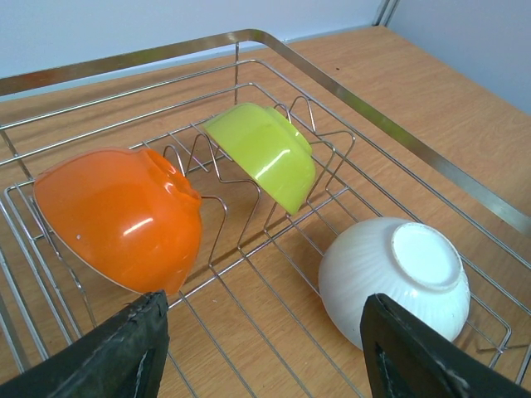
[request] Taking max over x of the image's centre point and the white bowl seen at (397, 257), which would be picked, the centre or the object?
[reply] The object
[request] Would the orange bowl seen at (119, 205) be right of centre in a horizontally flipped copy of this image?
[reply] Yes
